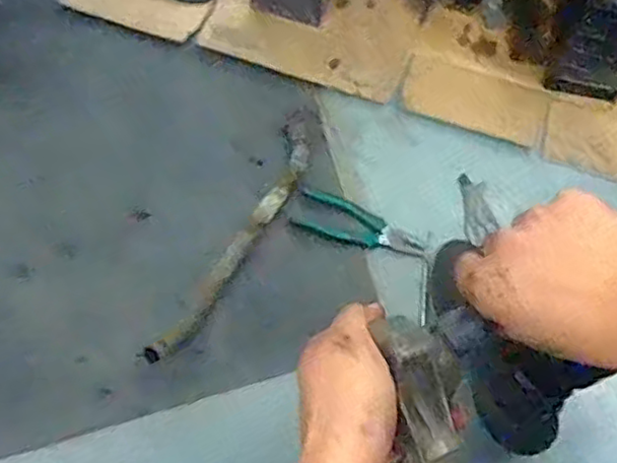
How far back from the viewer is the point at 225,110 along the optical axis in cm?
104.5

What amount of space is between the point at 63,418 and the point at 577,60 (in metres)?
0.930

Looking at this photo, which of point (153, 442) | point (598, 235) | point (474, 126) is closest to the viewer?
point (598, 235)

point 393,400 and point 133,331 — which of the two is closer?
point 393,400

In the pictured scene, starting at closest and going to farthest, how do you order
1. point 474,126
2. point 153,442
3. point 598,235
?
1. point 598,235
2. point 153,442
3. point 474,126

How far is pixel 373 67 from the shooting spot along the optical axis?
1070mm

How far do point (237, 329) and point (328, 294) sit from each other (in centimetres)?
14.4

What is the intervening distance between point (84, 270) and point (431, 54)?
0.641 meters

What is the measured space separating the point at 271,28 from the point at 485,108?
37.7 cm

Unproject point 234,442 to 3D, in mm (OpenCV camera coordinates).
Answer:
(-104, 299, 948)

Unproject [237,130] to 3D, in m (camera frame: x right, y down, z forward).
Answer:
(-0.109, -0.158, 1.028)

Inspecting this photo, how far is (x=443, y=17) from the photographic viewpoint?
110.9 centimetres

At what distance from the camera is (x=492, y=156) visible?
100.0cm

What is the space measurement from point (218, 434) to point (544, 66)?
2.496 ft

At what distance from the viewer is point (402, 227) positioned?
95.6cm

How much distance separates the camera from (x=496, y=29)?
1.066 metres

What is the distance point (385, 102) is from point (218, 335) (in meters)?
0.447

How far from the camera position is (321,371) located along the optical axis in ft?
1.213

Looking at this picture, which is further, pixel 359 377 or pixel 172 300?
pixel 172 300

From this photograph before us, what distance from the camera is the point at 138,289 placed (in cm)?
95.7

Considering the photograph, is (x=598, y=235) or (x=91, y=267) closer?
(x=598, y=235)

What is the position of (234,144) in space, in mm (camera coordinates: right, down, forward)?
(-113, -134, 1018)

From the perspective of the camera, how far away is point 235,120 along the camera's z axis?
103.6 cm
